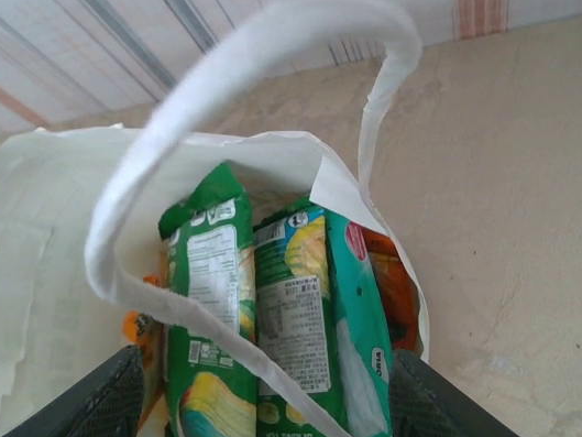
Now find how far the green packet near [206, 294] is from the teal-green packet near [327, 315]. (Unit: metres) Tell me briefly. -> 0.069m
How far is the green packet near [206, 294] from me, looking through this camera (metres)? Tell me briefly. -> Somewhere near 0.242m.
What is the distance between the camera and the teal-green packet near [327, 315] (metres)? Tell me briefly. -> Roughly 0.224m from the viewpoint.
What's the depth of the orange packet near [395, 282] in this frame (metres)? Answer in a sentence. -> That's 0.254m.
Estimate depth: the surface at [226, 393]. (Unit: metres) Tell me briefly. -> 0.209m.
Say whether the surface at [355, 67] sits closer to the lens than the surface at [191, 419] does. (yes/no) -> No.
In three-dimensional space, how far apart are the surface at [191, 419] and the orange packet near [395, 282] (metres)? Tell me briefly. -> 0.136m or so.
Depth reading at the surface at [4, 330] (metres)? Answer in a sentence. -> The depth is 0.217m.
